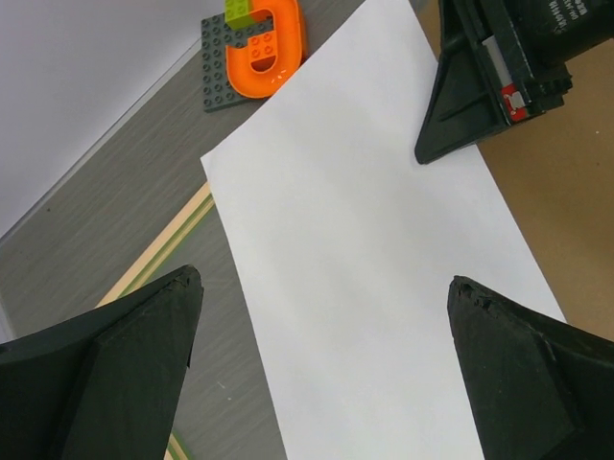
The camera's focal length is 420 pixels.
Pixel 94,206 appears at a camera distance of 0.578 meters.
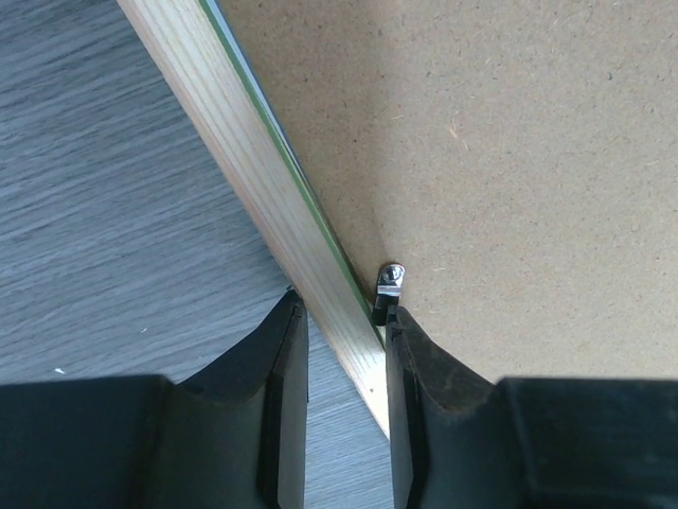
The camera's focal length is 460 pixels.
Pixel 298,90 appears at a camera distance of 0.115 meters.
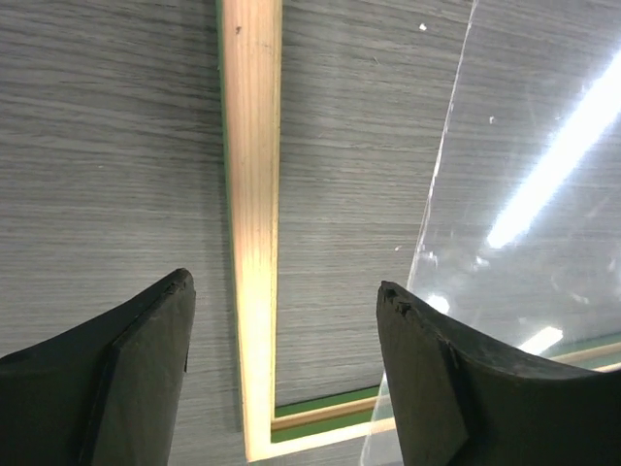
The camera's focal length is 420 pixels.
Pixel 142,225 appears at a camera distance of 0.167 meters.
